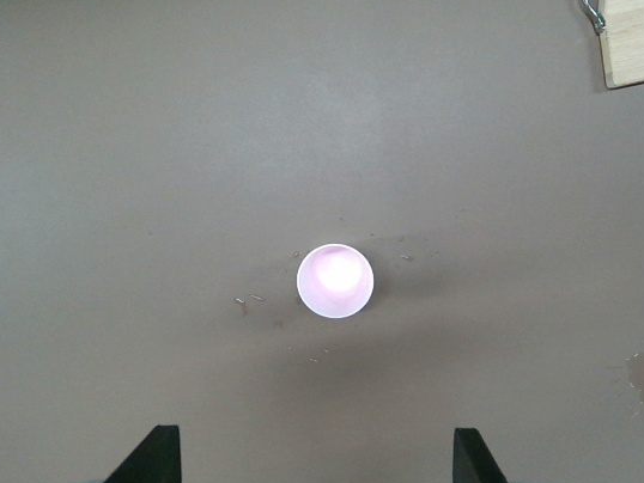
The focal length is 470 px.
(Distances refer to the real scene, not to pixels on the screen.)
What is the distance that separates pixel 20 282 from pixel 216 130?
30.4cm

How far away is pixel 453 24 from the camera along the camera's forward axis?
0.510 meters

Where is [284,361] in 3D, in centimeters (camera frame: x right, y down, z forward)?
(-4.6, 14.8, 56.7)

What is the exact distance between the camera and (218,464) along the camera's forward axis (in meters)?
0.587

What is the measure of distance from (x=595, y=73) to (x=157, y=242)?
536 mm

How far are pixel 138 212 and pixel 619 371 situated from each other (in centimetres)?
61.1

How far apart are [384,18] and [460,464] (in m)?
0.494

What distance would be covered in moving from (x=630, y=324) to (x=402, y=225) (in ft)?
0.990

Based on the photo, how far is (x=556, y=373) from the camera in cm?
54.4

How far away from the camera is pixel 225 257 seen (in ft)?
1.828

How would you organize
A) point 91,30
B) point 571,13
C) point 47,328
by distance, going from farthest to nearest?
point 47,328 → point 91,30 → point 571,13

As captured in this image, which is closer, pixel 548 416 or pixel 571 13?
pixel 571 13

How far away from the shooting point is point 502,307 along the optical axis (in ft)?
1.774

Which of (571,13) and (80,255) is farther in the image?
(80,255)

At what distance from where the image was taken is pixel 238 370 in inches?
22.50

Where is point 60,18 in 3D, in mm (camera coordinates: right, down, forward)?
(-289, -247, 540)

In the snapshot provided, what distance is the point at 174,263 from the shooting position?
1.845 ft

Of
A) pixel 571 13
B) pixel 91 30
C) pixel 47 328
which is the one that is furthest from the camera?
pixel 47 328

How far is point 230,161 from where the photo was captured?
1.785ft

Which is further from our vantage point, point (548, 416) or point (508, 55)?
point (548, 416)

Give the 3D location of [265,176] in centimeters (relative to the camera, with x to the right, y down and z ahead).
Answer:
(-6.5, -7.5, 54.3)

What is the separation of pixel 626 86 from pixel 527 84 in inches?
4.38

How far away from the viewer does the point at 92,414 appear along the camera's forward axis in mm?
591
